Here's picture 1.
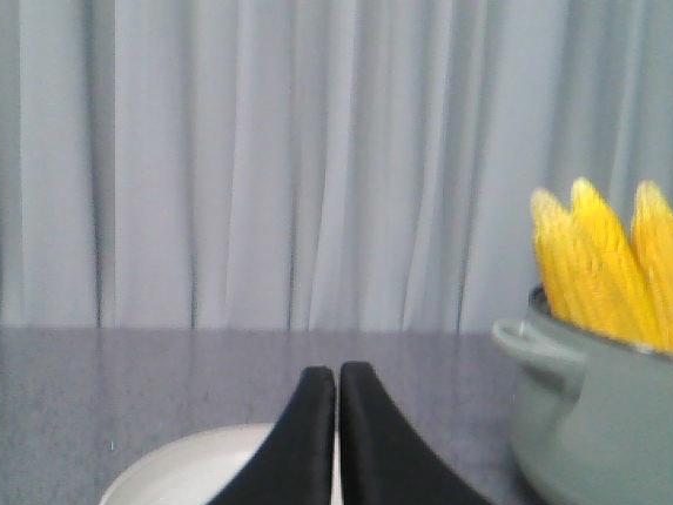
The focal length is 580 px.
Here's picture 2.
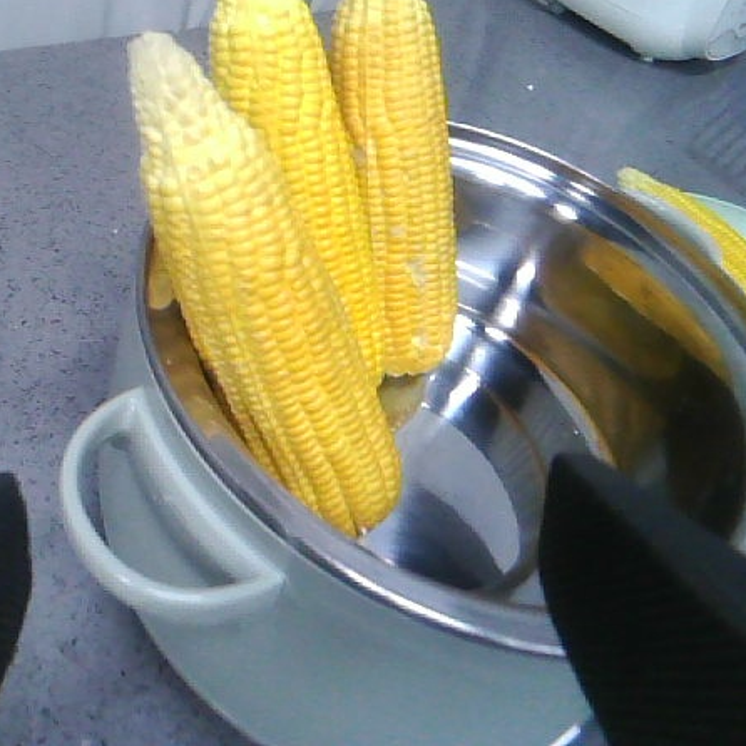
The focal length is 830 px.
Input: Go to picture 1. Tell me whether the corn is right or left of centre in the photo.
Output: right
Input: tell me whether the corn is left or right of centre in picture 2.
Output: left
